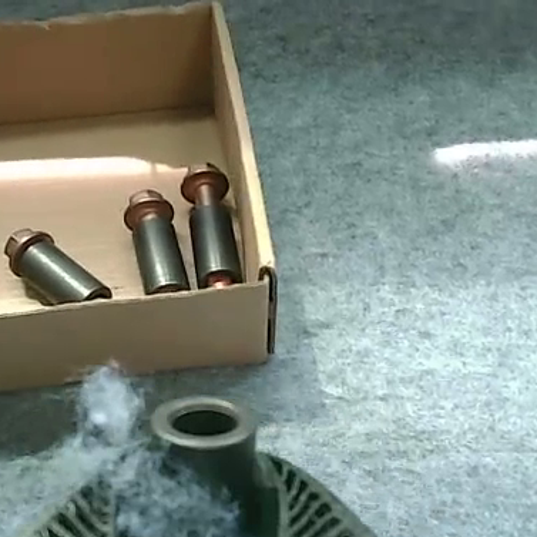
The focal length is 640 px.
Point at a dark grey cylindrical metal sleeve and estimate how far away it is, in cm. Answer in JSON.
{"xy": [215, 252], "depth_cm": 24.8}
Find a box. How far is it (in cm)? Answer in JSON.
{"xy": [47, 120], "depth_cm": 31.2}
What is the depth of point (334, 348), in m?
0.24
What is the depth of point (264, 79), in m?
0.33
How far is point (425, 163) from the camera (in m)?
0.30
